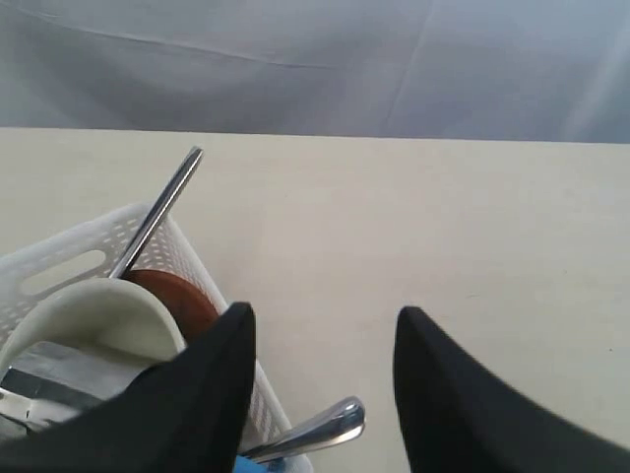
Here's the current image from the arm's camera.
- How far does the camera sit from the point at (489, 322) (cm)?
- around 38.9 centimetres
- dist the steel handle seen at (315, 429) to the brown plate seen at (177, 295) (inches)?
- around 5.3 inches
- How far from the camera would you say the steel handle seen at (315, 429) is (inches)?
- around 8.7 inches
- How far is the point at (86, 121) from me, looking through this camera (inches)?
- around 32.4 inches
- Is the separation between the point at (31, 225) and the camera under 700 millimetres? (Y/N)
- Y
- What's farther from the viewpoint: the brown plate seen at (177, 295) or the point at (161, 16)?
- the point at (161, 16)
